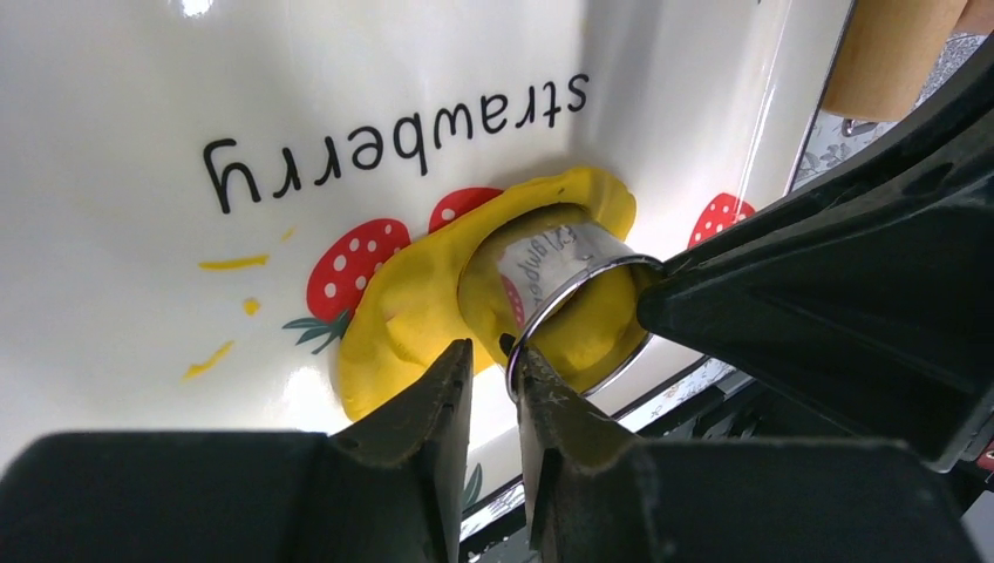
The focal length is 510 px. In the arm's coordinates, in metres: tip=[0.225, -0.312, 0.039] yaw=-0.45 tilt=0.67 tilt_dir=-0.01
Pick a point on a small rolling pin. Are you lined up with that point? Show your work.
Small rolling pin: at (899, 32)
Where the gripper would land if it went straight down: (486, 345)
Error right in the picture: about 0.192 m
Error up in the picture: about 0.072 m
Picture right, in the arm's axes = (cos(yaw), sin(yaw)) = (cos(-0.45), sin(-0.45)) = (0.900, -0.435)
Picture up, in the arm's axes = (-sin(yaw), cos(yaw)) = (0.435, 0.900)
Move = error right * picture right + error up * picture up = 0.192 * (0.900, -0.435) + 0.072 * (0.435, 0.900) = (0.204, -0.019) m
Target = tip + move = (0.225, -0.312) + (0.204, -0.019) = (0.429, -0.331) m
Distance to move = sqrt(0.204^2 + (-0.019)^2) = 0.205 m
Lined up (within 0.02 m)? 0.205 >= 0.02, so no
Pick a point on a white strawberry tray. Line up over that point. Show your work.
White strawberry tray: at (236, 134)
Where the gripper would land if it went straight down: (486, 345)
Error right in the picture: about -0.047 m
Error up in the picture: about 0.067 m
Picture right, in the arm's axes = (cos(yaw), sin(yaw)) = (cos(-0.45), sin(-0.45)) = (0.900, -0.435)
Picture up, in the arm's axes = (-sin(yaw), cos(yaw)) = (0.435, 0.900)
Move = error right * picture right + error up * picture up = -0.047 * (0.900, -0.435) + 0.067 * (0.435, 0.900) = (-0.013, 0.081) m
Target = tip + move = (0.225, -0.312) + (-0.013, 0.081) = (0.212, -0.231) m
Distance to move = sqrt((-0.013)^2 + 0.081^2) = 0.082 m
Already lined up (within 0.02 m)? 0.082 >= 0.02, so no
